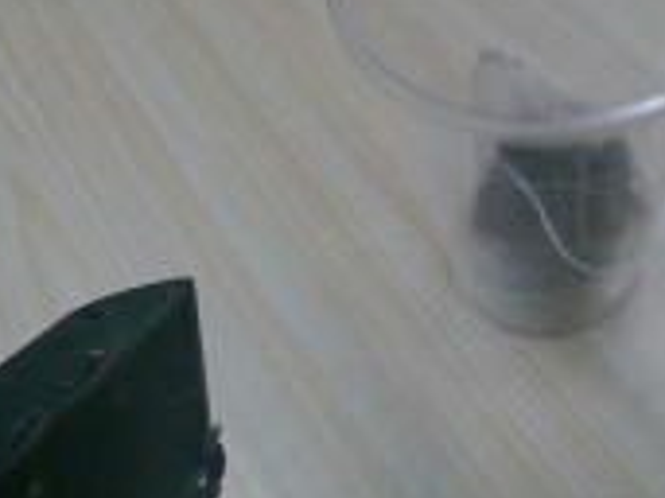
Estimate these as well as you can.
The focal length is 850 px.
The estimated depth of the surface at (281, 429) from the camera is 20.3 centimetres.
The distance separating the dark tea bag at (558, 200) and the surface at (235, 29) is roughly 16.1 centimetres.
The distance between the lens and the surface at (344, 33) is 13.7 centimetres.
